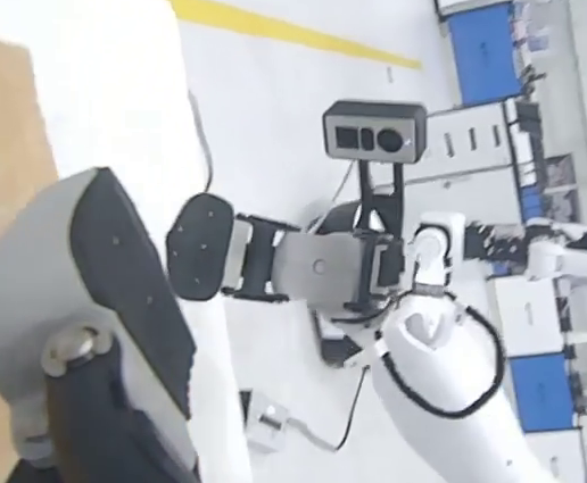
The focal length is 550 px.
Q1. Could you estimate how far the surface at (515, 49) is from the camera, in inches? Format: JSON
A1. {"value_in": 219.5}

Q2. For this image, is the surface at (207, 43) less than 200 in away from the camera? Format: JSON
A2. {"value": true}

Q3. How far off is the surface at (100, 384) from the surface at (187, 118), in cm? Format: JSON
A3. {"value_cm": 56.7}

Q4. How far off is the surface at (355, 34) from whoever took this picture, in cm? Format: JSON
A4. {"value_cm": 327.5}

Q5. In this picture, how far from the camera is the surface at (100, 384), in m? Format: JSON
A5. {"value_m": 0.082}

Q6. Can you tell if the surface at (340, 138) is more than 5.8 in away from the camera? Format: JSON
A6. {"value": true}

